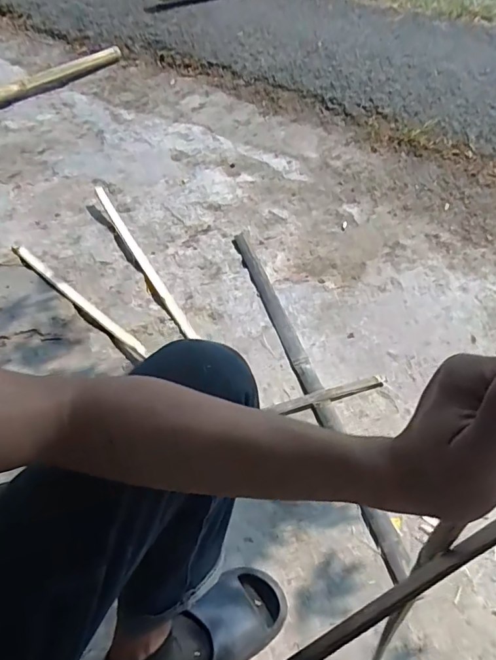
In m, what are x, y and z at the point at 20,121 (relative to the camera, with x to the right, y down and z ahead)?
(-0.873, -0.803, 1.836)

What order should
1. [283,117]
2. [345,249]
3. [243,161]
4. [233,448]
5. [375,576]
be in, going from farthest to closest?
[283,117] > [243,161] > [345,249] > [375,576] > [233,448]

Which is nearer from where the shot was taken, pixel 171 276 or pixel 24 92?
pixel 171 276

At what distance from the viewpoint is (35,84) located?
1.995 meters

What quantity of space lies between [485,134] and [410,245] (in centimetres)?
69.8

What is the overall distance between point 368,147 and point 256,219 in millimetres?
595

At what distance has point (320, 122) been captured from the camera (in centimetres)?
180.7

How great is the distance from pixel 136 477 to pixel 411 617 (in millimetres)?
635

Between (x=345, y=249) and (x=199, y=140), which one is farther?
(x=199, y=140)

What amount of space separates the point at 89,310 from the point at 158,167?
2.209ft

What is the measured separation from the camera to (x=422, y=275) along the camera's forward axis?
1.316m

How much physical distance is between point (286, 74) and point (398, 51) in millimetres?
514

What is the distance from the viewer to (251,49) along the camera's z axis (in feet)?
6.721

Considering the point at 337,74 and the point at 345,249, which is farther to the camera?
the point at 337,74

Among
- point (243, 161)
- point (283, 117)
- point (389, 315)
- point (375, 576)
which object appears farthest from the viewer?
point (283, 117)

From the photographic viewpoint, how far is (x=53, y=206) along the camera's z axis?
1464 millimetres

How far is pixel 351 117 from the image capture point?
1.800 m

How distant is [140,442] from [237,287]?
0.918 meters

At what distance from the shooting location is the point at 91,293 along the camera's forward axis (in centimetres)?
121.4

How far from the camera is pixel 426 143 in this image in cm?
171.5

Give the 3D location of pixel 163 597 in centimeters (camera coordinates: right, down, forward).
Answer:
(-9.9, 31.5, 56.3)

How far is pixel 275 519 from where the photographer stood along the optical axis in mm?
864

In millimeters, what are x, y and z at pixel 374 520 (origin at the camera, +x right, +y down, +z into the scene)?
(223, 336, 843)
